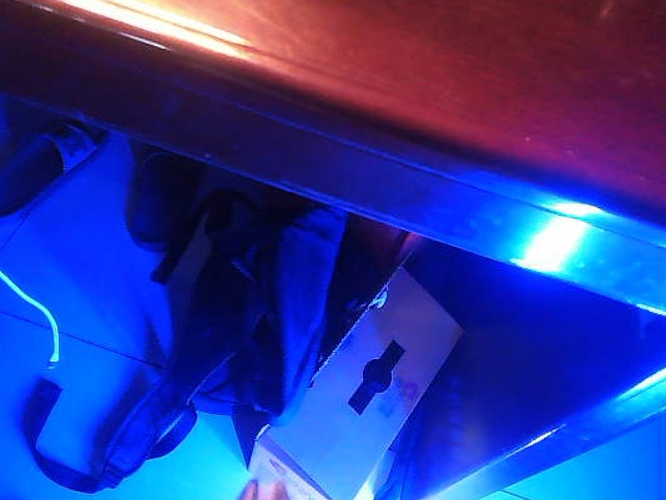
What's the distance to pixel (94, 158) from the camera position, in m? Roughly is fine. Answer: 1.17
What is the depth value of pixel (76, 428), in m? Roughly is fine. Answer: 0.90
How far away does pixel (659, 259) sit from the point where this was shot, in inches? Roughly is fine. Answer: 9
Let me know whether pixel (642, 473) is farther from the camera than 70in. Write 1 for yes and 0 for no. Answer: 0
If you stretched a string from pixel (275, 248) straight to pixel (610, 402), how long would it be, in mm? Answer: 451
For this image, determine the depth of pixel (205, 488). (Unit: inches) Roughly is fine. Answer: 35
